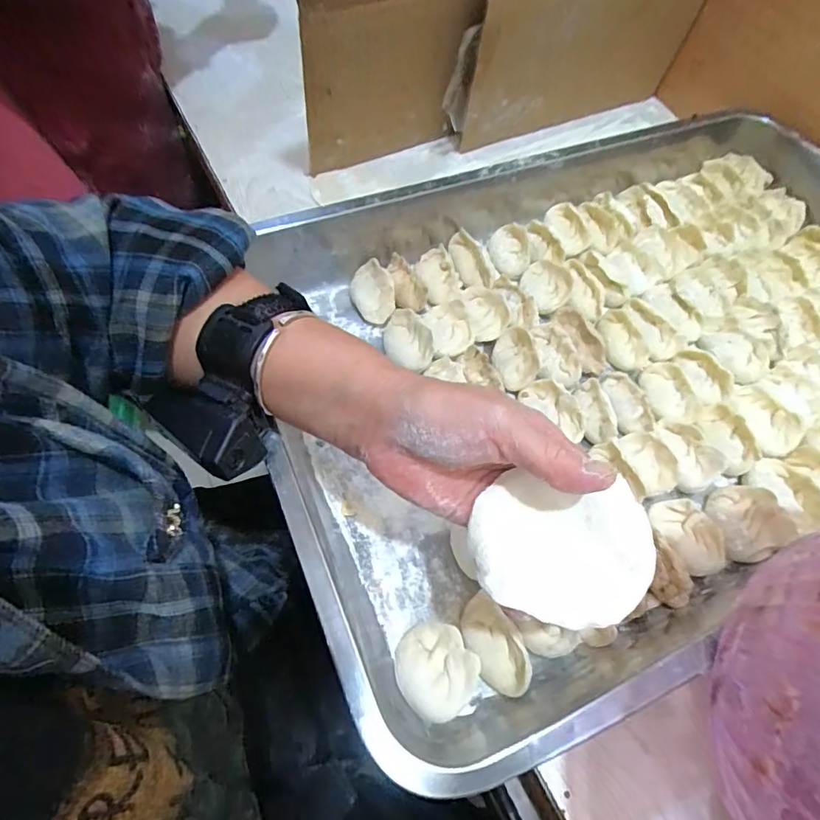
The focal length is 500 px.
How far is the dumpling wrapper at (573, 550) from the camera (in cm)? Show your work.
Edge pixels: (469, 549), (655, 549)
Real span ~ 8.9 cm
Span in the image = 655 - 469 = 186 px
Depth = focal length * real span / span in the image = 500 * 8.9 / 186 = 23.9 cm
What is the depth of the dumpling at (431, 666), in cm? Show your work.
Edge pixels: (437, 622), (437, 724)
Real span ~ 6.0 cm
Span in the image = 724 - 622 = 102 px
Depth = focal length * real span / span in the image = 500 * 6.0 / 102 = 29.4 cm
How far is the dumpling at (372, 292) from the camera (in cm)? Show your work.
Edge pixels: (373, 258), (373, 325)
Real span ~ 5.8 cm
Span in the image = 325 - 258 = 67 px
Depth = focal length * real span / span in the image = 500 * 5.8 / 67 = 43.3 cm
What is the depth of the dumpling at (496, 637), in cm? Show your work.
Edge pixels: (472, 597), (521, 696)
Real span ~ 6.7 cm
Span in the image = sqrt((521 - 472)**2 + (696 - 597)**2) = 110 px
Depth = focal length * real span / span in the image = 500 * 6.7 / 110 = 30.5 cm
